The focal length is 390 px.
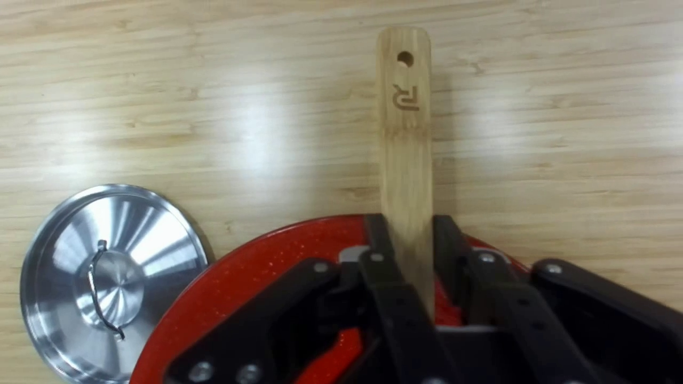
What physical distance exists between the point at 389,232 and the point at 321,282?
0.05 meters

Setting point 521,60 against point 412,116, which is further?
point 521,60

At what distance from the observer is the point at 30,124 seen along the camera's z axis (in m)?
0.25

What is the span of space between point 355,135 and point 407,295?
133mm

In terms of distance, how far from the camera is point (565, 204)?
0.665 ft

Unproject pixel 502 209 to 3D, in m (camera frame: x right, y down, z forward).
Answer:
(0.085, 0.008, 0.207)

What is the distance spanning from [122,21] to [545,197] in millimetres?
266

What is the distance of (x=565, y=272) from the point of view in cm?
11.7

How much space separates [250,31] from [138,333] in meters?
0.18

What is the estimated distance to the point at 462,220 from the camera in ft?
0.69

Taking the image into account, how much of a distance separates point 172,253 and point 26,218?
10.5 centimetres

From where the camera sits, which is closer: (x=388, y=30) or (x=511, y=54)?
(x=388, y=30)

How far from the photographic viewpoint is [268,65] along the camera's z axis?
8.90 inches

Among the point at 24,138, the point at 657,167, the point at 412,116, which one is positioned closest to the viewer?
the point at 412,116

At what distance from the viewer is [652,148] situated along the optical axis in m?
0.20

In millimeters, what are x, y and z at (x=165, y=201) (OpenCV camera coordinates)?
(-101, 5, 225)

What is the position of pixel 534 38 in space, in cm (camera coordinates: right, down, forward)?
(10.3, -8.3, 20.8)

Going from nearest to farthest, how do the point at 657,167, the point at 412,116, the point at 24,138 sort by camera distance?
the point at 412,116
the point at 657,167
the point at 24,138

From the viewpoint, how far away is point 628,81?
201 mm

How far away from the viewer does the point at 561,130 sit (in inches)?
8.04

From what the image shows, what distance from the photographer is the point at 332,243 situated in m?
0.18

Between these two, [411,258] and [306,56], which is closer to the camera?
[411,258]

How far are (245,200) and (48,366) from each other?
150mm
